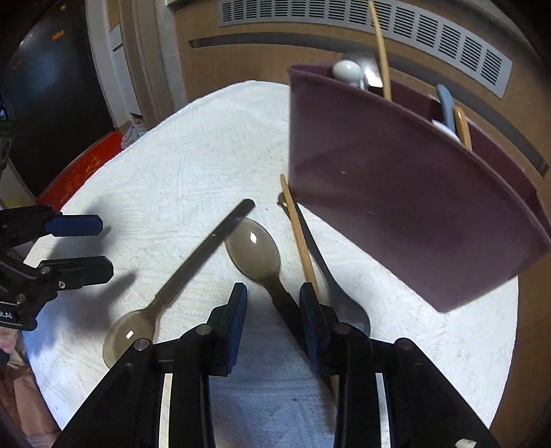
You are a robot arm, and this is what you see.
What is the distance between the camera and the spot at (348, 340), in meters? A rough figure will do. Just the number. 0.07
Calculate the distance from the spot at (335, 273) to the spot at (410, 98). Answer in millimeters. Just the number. 143
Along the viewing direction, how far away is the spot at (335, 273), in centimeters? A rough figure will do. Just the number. 14
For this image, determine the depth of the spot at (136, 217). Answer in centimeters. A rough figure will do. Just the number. 17
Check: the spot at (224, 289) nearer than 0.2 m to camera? Yep.
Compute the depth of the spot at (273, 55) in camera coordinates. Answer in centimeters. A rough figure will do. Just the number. 33
